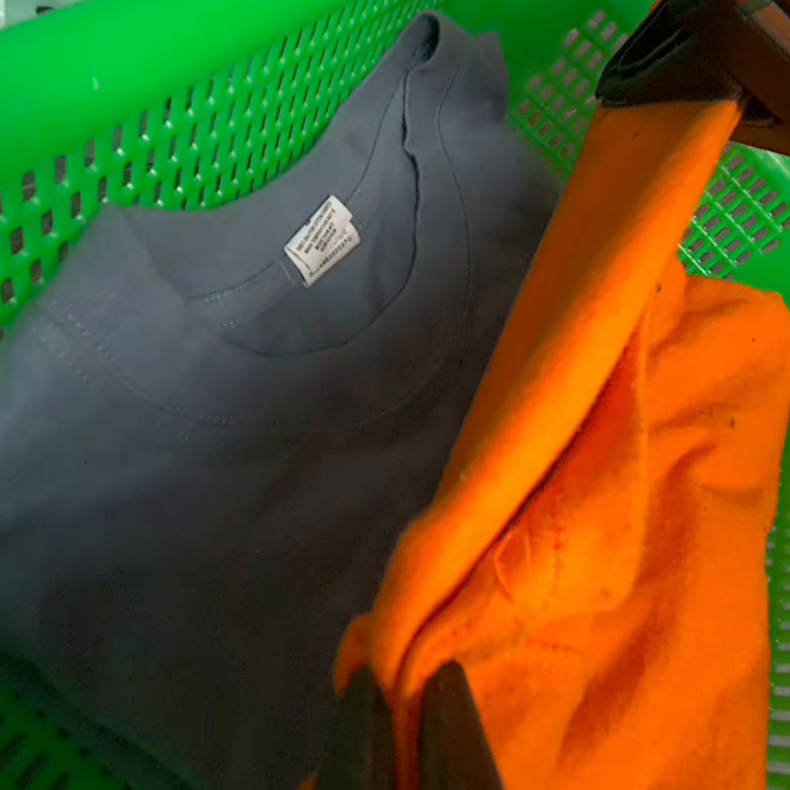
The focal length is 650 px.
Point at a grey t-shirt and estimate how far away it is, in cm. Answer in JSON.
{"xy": [158, 495], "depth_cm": 17.1}
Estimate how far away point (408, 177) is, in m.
0.266
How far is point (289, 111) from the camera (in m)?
0.207
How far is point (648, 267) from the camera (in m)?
0.145
